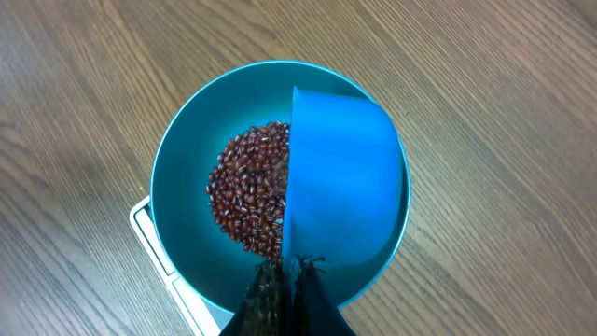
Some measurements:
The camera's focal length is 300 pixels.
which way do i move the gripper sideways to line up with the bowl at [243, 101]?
Left
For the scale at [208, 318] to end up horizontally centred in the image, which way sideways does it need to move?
Right
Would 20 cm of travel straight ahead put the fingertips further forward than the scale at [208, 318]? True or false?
True
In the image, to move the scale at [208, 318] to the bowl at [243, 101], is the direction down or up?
Up
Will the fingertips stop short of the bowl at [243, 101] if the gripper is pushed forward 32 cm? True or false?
False
